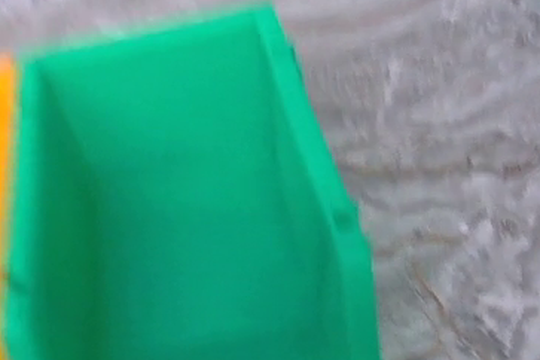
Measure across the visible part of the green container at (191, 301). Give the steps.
Real size ~ 12.0 cm
Opposite edges: (9, 275), (356, 213)
Apparent size = sqrt((356 - 9)**2 + (275 - 213)**2) = 352 px
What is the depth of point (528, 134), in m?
0.30
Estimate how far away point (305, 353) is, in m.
0.24
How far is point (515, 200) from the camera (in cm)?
27.7
